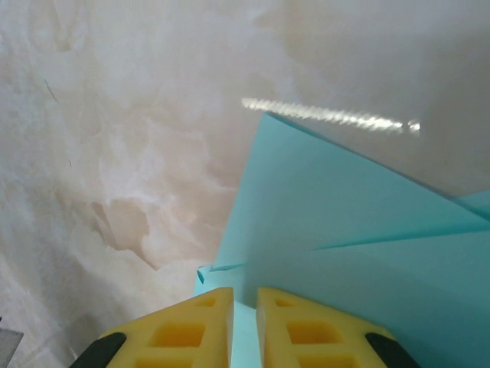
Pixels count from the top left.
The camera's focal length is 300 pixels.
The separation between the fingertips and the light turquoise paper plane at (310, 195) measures 0.042m.
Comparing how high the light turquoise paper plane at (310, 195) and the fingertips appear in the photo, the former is higher.
